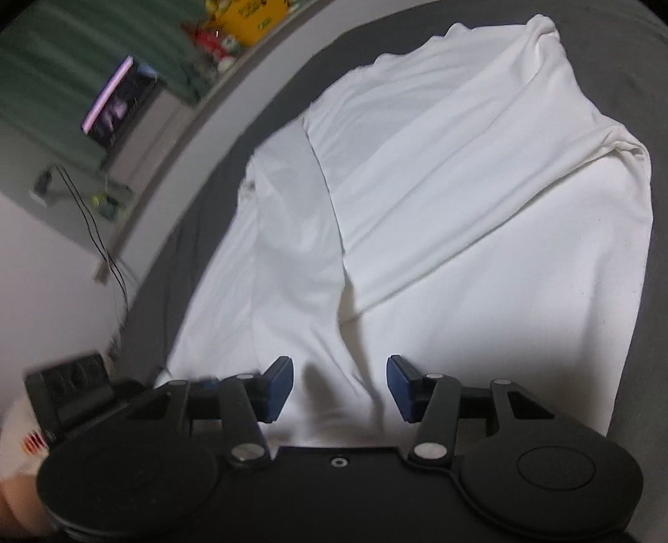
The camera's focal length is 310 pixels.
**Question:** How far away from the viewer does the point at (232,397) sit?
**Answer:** Close to 81 mm.

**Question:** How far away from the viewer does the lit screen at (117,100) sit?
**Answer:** Close to 671 mm.

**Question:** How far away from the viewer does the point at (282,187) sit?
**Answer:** Close to 373 mm.

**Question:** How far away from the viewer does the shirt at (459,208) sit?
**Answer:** Close to 181 mm.

